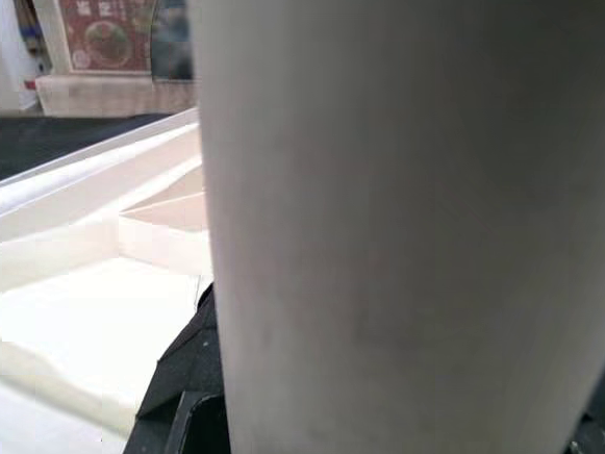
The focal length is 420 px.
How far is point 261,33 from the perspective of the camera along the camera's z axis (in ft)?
0.14

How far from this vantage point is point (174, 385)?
2.52 inches

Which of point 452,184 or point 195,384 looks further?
point 195,384

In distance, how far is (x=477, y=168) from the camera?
0.137 ft

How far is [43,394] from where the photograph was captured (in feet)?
0.66

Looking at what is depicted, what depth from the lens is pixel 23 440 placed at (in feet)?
0.60

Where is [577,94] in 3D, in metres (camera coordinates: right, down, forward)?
(0.026, -0.012, 0.039)

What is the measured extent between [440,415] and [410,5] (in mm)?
49

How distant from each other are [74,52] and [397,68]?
1004 millimetres

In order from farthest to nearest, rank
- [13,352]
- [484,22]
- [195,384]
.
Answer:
[13,352]
[195,384]
[484,22]

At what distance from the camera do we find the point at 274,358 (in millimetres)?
58

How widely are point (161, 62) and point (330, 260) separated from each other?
92.0 cm

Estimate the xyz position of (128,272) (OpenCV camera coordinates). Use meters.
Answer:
(-0.121, 0.031, 0.292)

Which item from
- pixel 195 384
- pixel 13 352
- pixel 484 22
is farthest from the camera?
pixel 13 352

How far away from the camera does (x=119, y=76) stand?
2.858 ft

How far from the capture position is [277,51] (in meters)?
0.04

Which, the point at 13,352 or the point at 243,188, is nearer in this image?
the point at 243,188

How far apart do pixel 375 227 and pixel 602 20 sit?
0.03 m

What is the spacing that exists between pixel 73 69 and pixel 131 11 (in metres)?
0.18

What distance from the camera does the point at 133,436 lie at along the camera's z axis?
0.06 metres

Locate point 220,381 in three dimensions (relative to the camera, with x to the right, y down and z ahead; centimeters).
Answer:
(-1.3, 2.4, 6.4)

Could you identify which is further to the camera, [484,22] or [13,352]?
[13,352]

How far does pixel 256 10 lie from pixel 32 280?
295 mm
